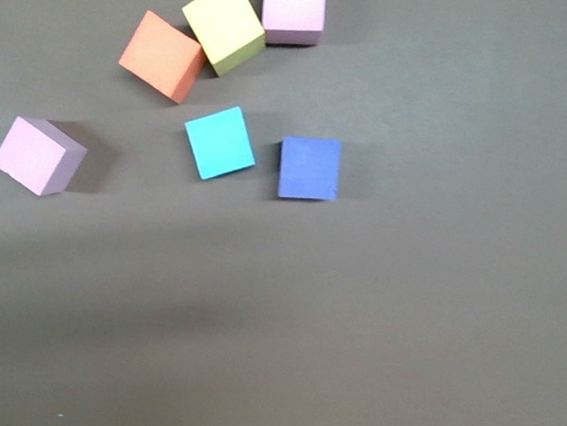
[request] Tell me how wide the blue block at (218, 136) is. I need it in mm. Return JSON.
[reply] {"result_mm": 60}
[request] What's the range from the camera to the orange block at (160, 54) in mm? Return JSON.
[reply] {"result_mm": 470}
